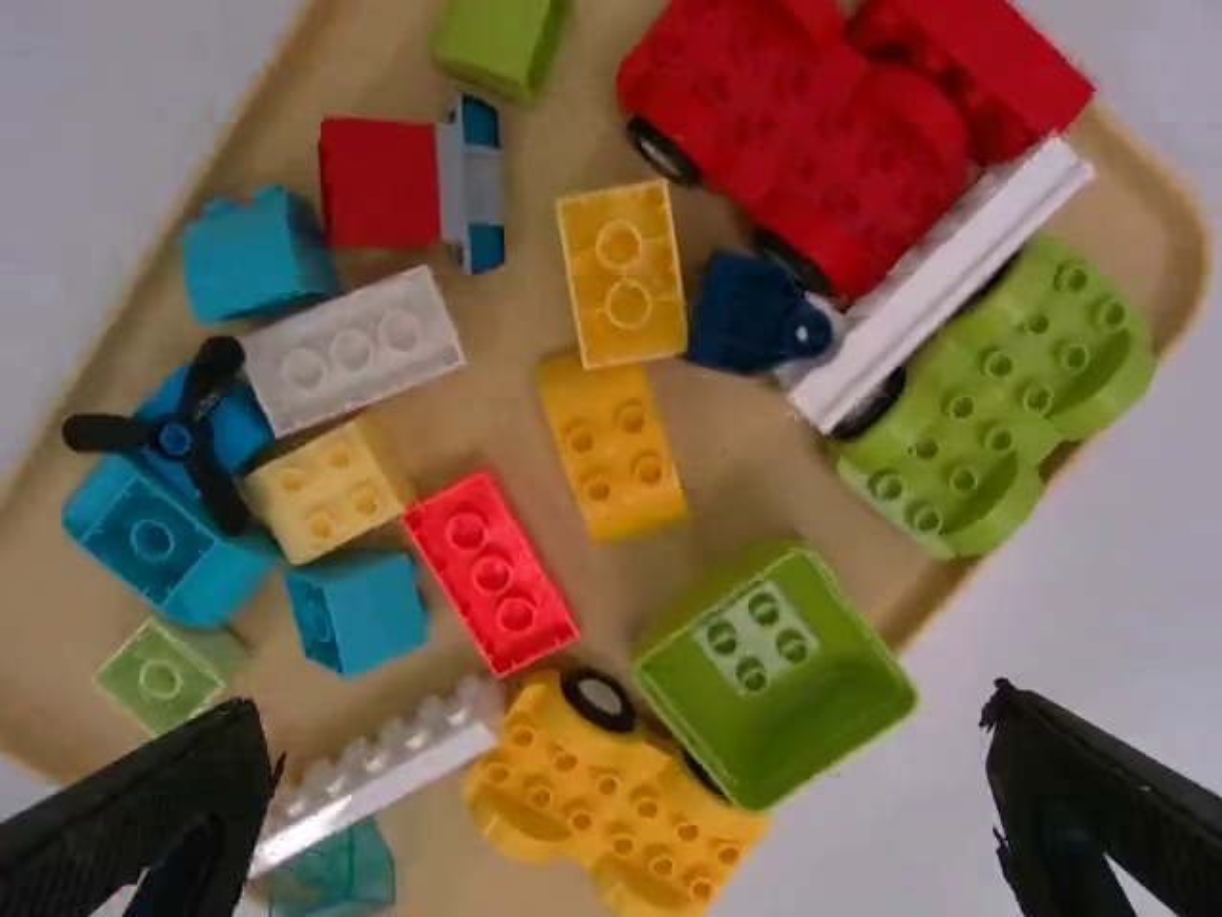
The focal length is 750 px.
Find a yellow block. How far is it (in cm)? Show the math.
Location: (617, 230)
Edge pixels: (610, 190), (638, 359)
Apparent span = sqrt((638 - 610)^2 + (359 - 190)^2) = 171 px
Actual span: about 4.8 cm
Depth = focal length * actual span / apparent span = 750 * 4.8 / 171 = 21.1 cm
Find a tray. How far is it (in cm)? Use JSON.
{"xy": [354, 58], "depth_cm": 22.1}
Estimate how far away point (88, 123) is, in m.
0.23
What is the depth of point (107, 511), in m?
0.23
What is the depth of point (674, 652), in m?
0.24
